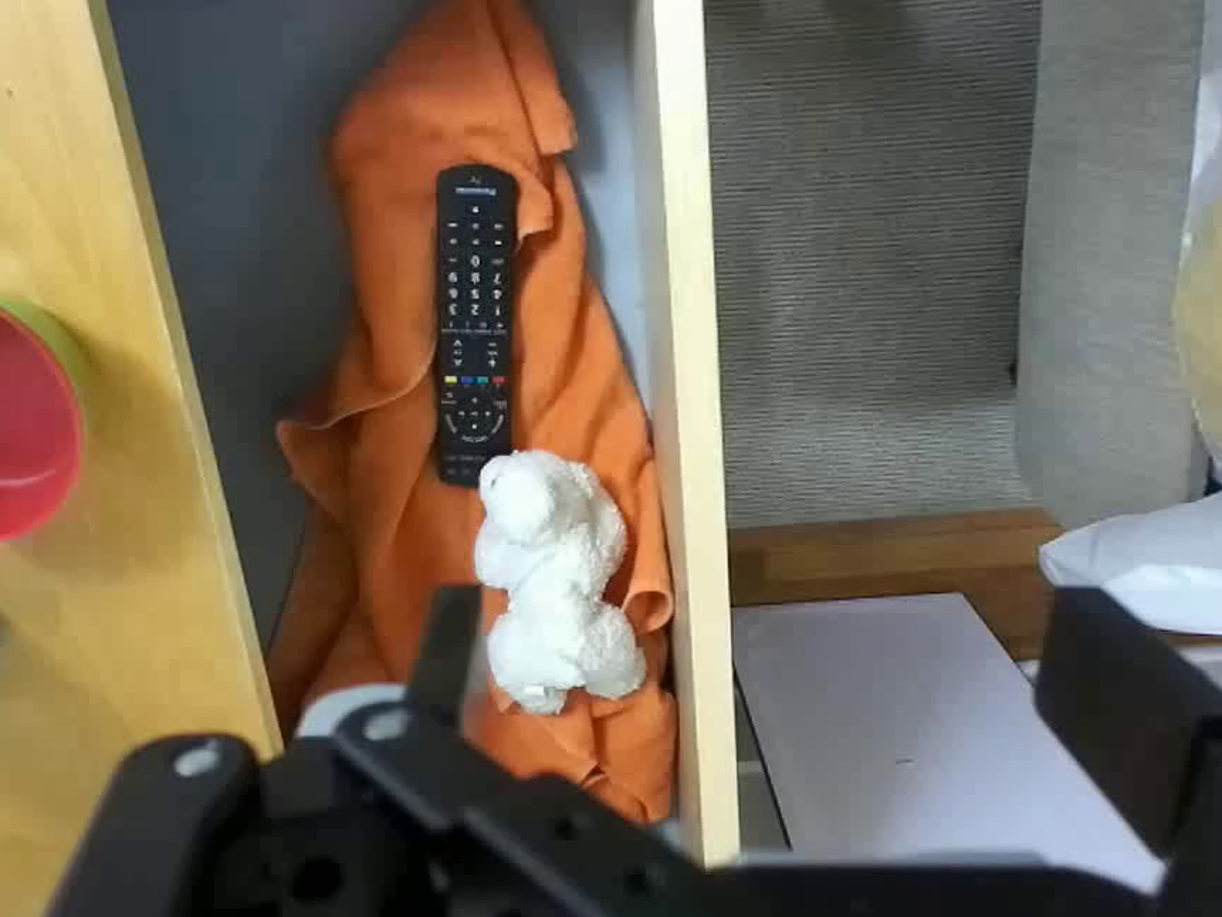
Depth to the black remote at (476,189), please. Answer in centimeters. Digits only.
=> 66.1
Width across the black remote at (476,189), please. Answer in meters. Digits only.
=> 0.049
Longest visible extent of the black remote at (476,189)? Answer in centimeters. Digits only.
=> 21.1
